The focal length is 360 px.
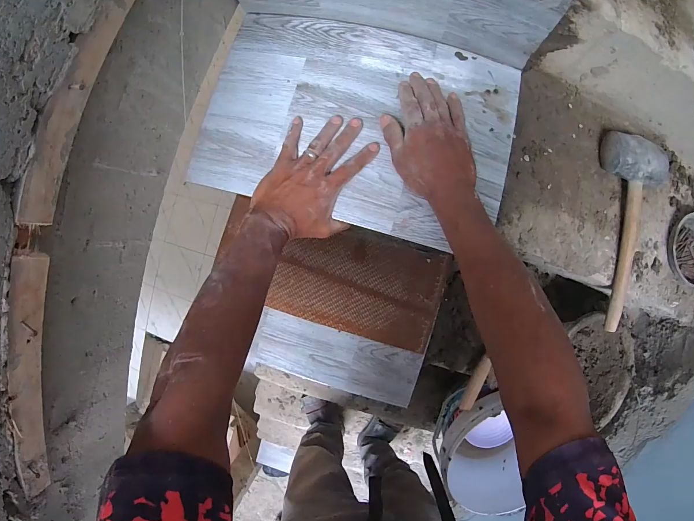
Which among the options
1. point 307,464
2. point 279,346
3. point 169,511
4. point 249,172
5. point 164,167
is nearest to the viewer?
point 169,511

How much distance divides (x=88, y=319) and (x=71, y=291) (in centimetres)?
4.8

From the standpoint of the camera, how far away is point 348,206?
0.417m

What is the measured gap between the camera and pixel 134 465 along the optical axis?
163 mm

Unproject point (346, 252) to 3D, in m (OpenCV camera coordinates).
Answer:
(-0.001, -0.014, 0.610)

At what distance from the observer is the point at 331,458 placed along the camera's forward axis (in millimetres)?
722

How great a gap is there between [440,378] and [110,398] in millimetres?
804

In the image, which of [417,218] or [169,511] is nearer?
[169,511]

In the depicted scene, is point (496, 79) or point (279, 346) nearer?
point (496, 79)

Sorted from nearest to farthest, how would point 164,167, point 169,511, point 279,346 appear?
point 169,511
point 164,167
point 279,346

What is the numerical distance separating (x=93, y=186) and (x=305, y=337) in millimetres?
416

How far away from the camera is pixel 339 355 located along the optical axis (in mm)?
587

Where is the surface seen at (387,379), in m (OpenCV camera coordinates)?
(0.071, 0.201, 0.581)

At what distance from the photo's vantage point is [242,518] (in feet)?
6.728

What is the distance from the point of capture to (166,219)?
10.309 ft

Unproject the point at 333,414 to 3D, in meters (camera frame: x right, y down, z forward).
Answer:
(-0.041, 0.510, 1.102)

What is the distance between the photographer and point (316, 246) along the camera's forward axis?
0.613 m

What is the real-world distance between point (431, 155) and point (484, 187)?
0.089 m

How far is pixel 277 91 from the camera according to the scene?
420 millimetres

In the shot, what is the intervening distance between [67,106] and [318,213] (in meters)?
0.284

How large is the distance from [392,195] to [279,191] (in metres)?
0.131

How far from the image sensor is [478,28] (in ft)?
1.112
